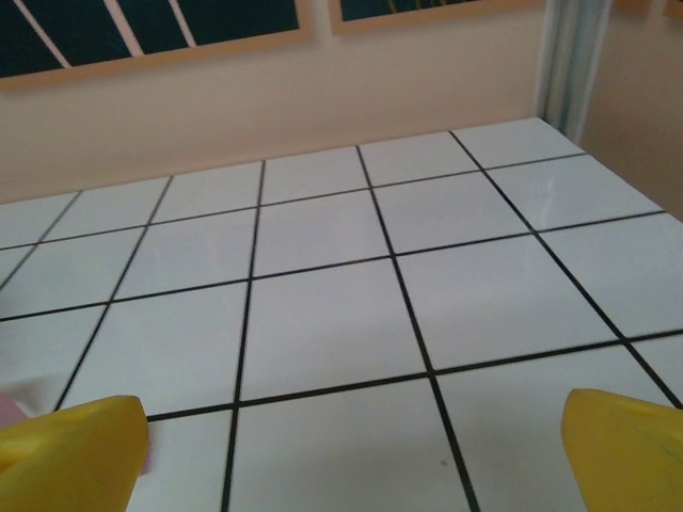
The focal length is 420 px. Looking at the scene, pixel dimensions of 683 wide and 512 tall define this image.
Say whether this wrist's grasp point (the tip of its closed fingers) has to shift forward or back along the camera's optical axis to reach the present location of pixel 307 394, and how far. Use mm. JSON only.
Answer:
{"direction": "forward", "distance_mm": 121}

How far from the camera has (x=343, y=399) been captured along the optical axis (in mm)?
208

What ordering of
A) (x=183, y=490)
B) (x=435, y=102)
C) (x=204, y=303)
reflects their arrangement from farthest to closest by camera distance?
(x=435, y=102), (x=204, y=303), (x=183, y=490)

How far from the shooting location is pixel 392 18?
419mm

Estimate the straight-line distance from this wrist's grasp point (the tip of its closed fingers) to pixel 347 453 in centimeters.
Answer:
10.6

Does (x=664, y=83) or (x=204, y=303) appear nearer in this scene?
(x=204, y=303)

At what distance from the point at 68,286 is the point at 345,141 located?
0.310 metres

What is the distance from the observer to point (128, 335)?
263 mm

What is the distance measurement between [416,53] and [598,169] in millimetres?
215

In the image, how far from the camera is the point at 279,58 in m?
0.429

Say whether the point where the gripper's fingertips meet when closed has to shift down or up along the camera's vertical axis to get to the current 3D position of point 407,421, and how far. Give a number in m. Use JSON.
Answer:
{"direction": "down", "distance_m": 0.040}

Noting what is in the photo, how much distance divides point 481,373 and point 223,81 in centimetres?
38.4

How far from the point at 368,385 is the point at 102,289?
0.700ft

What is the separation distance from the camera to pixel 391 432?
7.52 inches

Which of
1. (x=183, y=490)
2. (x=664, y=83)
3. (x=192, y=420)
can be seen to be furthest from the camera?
(x=664, y=83)

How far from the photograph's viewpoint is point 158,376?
23.5 cm

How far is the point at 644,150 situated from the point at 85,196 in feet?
1.768

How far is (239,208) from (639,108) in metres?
0.367

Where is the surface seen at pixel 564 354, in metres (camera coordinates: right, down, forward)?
(0.112, 0.048, 0.211)

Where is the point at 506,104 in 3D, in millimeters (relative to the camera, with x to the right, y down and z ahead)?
(188, -179, 478)

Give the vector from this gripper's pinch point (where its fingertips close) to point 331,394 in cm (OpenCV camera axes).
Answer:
(-0.7, 3.3, 11.8)

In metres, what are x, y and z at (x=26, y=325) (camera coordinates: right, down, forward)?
(-0.214, 0.044, 0.284)

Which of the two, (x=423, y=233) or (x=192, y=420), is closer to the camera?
(x=192, y=420)

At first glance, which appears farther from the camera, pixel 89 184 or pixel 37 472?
pixel 89 184

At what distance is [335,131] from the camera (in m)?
0.475

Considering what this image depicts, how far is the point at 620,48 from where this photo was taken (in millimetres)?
386

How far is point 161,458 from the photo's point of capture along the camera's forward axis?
19.6 centimetres
